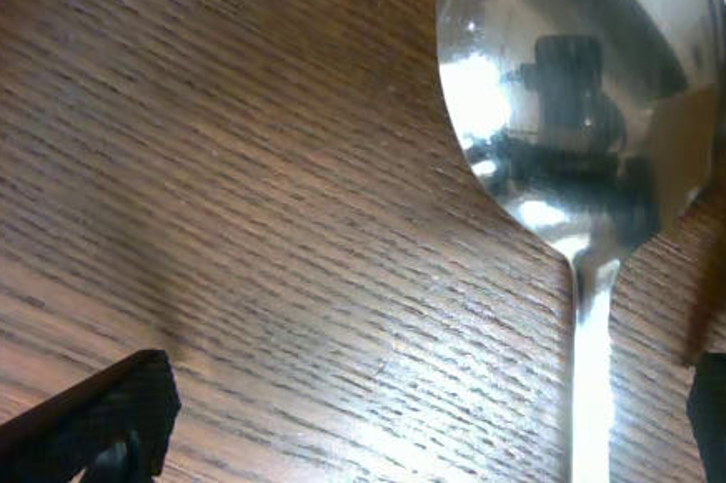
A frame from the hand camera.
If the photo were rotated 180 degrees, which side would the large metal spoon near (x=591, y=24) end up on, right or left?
left
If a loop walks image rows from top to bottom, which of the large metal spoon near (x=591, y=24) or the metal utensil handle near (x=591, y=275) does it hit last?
the metal utensil handle
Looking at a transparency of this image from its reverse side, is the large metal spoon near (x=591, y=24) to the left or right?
left
